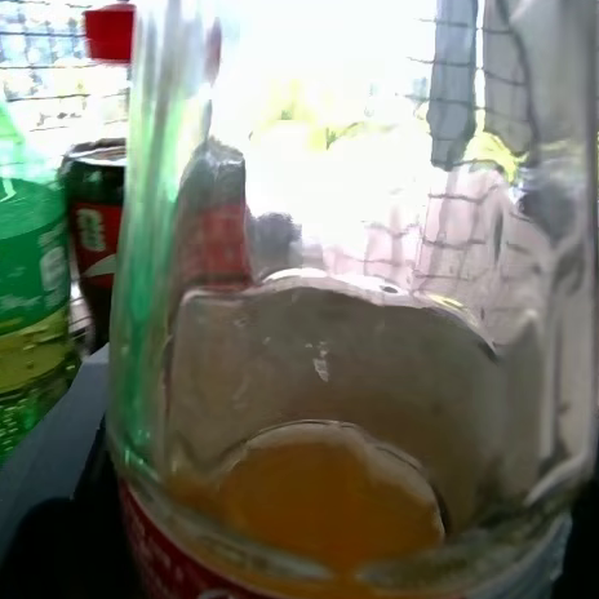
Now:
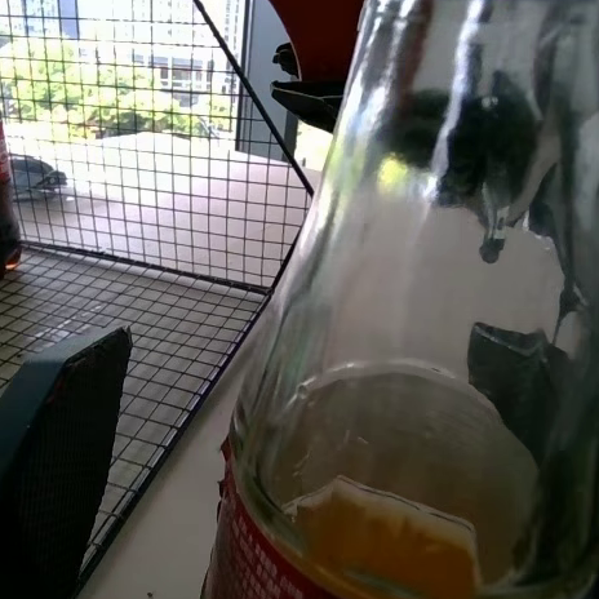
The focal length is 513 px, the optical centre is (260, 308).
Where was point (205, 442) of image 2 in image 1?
out of view
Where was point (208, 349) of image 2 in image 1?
out of view
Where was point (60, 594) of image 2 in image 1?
on the gripper
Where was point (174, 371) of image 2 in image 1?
out of view
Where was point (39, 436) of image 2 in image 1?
on the gripper
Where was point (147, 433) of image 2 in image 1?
out of view
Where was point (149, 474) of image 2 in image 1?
out of view
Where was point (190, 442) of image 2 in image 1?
out of view
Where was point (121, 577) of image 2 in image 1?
out of view
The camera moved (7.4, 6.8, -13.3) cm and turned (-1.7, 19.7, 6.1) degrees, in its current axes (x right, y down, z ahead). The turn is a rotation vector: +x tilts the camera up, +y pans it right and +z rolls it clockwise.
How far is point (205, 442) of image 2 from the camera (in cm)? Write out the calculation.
Same point in image 1: out of view, so can't triangulate
Depth ≈ 22.4 cm
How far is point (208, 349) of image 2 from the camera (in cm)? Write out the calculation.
Same point in image 1: out of view, so can't triangulate
Depth ≈ 28.5 cm
